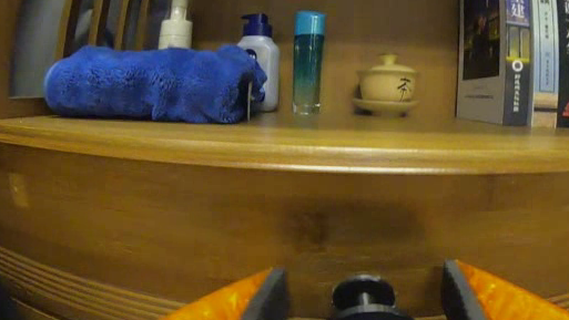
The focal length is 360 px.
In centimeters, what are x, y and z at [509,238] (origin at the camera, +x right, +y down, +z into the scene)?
(11.2, 5.0, 15.6)

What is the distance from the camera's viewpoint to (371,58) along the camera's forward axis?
1.657 feet

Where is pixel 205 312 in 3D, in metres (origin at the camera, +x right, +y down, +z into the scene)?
(-0.031, 0.063, 0.118)

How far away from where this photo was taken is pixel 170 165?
173 mm

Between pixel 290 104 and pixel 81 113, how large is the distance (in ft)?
1.00

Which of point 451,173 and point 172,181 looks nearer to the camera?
point 451,173

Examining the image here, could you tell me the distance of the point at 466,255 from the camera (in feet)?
0.52

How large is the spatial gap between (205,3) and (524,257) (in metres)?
0.57

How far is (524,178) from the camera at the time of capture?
5.89 inches

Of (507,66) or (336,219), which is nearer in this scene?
(336,219)

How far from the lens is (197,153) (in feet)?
0.57

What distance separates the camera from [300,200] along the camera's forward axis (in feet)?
0.55

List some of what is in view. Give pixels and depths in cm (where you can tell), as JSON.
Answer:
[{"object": "countertop", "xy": [354, 142]}, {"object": "blue cap", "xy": [260, 59]}, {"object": "pump bottle", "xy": [178, 18], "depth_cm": 45.1}, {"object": "teal bottle", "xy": [308, 61], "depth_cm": 44.7}, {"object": "small lidded pot", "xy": [387, 84], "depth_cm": 42.7}, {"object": "folded blue towel", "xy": [154, 83], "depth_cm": 24.6}]

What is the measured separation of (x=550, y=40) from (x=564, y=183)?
0.26 metres

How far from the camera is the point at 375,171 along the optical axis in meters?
0.16

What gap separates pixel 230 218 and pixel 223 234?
1.0 centimetres

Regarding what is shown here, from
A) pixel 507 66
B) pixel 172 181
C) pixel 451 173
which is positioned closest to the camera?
pixel 451 173

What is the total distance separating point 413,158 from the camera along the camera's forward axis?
162mm
